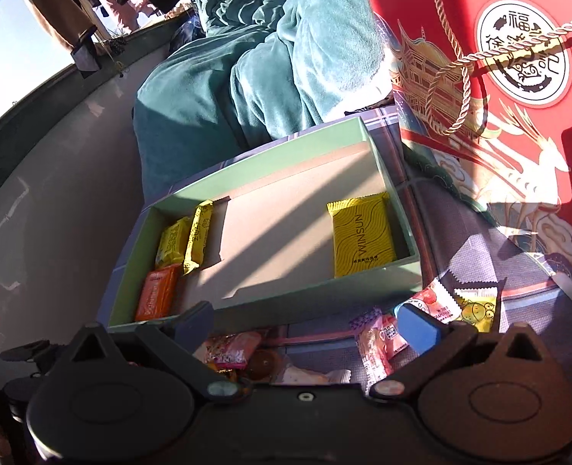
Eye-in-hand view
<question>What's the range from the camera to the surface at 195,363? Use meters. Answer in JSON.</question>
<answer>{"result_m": 0.065}</answer>
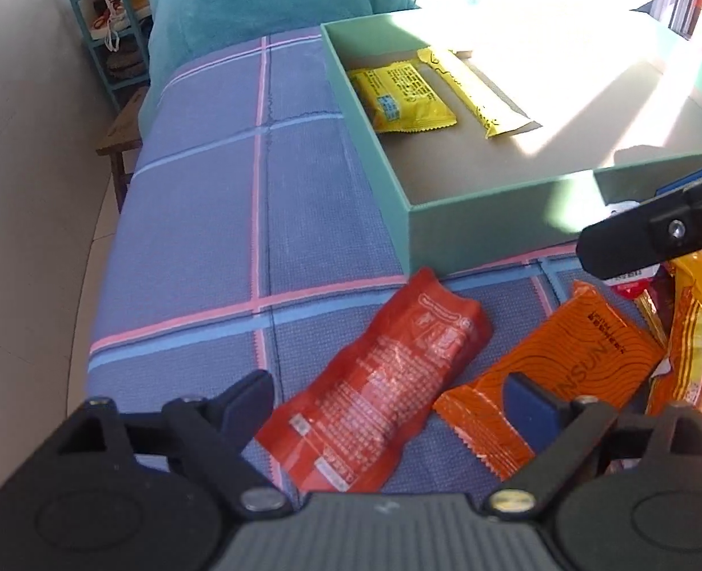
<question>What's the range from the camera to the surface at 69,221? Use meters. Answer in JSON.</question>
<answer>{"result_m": 0.896}</answer>
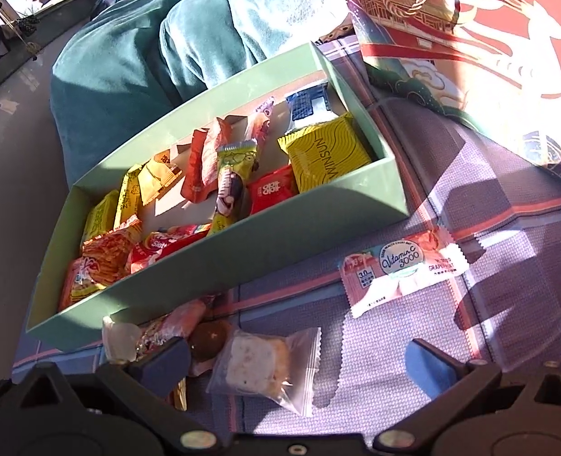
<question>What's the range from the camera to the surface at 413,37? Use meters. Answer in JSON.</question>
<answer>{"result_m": 0.229}</answer>
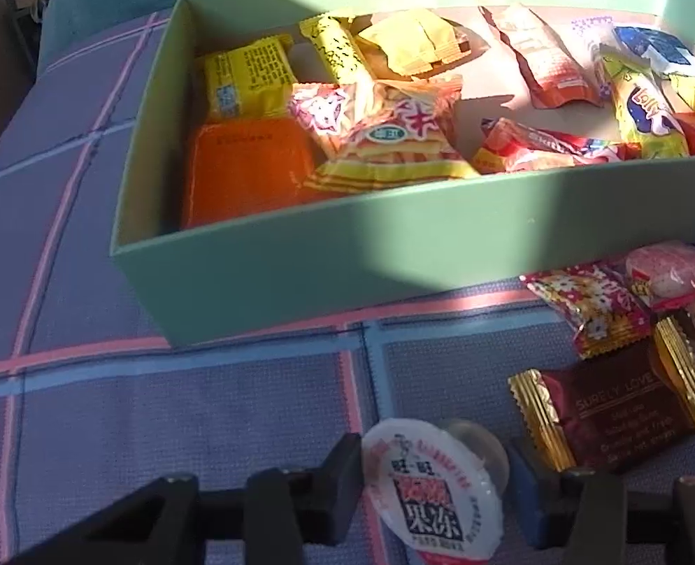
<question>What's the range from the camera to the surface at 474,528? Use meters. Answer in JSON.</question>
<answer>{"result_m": 0.113}</answer>
